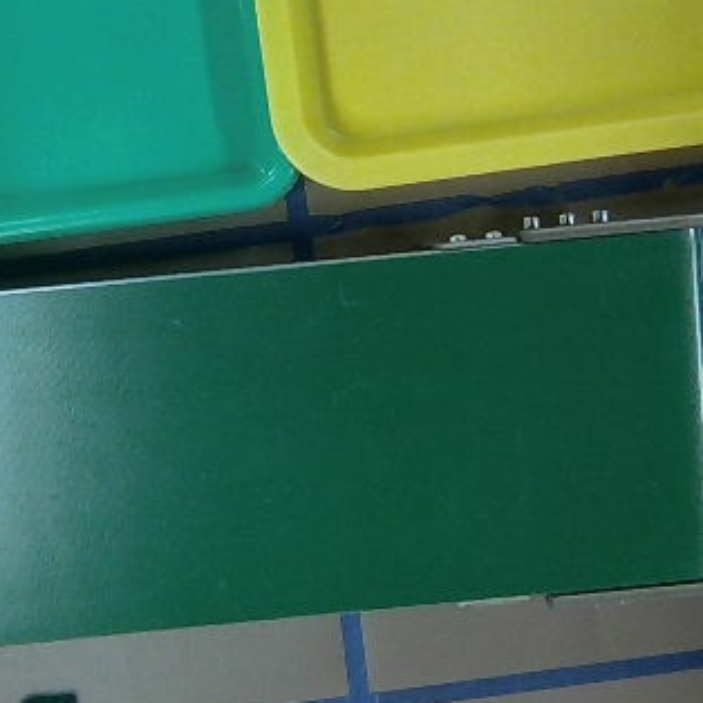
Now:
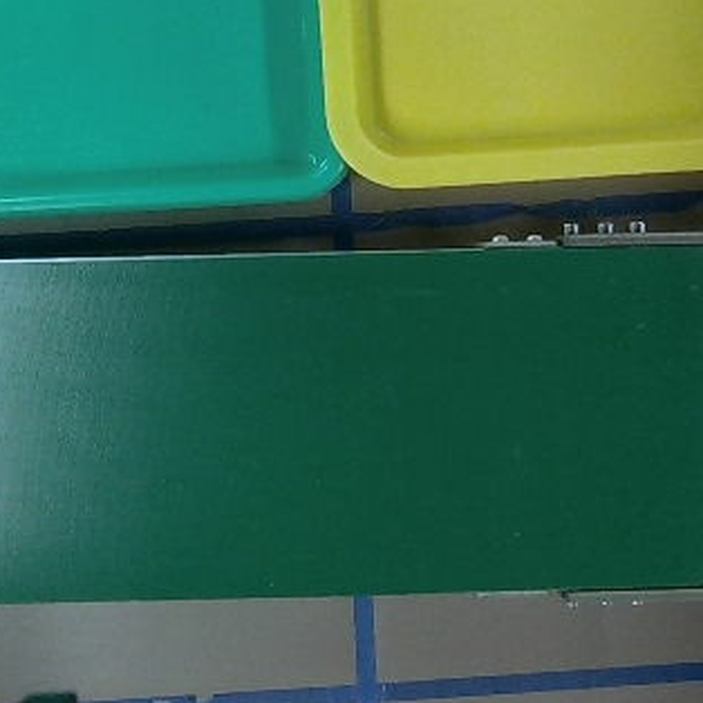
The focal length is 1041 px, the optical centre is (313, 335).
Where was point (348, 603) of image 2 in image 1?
[334, 617]
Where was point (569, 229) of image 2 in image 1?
[529, 223]
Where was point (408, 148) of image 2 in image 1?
[360, 148]
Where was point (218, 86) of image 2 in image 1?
[160, 96]
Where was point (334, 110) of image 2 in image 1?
[280, 113]
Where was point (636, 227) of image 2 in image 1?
[599, 216]
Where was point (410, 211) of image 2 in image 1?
[369, 211]
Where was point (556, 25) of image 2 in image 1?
[507, 7]
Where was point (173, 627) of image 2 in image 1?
[158, 651]
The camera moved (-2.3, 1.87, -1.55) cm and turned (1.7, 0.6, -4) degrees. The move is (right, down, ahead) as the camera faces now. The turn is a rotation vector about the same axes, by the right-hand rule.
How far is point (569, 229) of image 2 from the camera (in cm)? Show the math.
Same point in image 1: (529, 223)
Lens distortion: small
With the camera's turn undone = (529, 223) rotated by (-1.7, -0.6, 4) degrees = (523, 269)
Parallax in x = 523 - 569 = -46 px
Pixels from centre = 523 - 313 = 210 px
Depth = (focal length × move right - pixels from centre × move ahead) / parallax = (1041 × (-2.3) - 210 × (-1.55)) / (-46) = (-2394.3 - (-325.5)) / (-46) = -2068.8 / (-46) = 45.0 cm
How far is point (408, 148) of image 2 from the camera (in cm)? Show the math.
Same point in image 1: (360, 148)
Lens distortion: small
With the camera's turn undone = (360, 148) rotated by (-1.7, -0.6, 4) degrees = (361, 183)
Parallax in x = 361 - 408 = -47 px
Pixels from centre = 361 - 313 = 48 px
Depth = (focal length × move right - pixels from centre × move ahead) / parallax = (1041 × (-2.3) - 48 × (-1.55)) / (-47) = (-2394.3 - (-74.4)) / (-47) = -2319.9 / (-47) = 49.4 cm
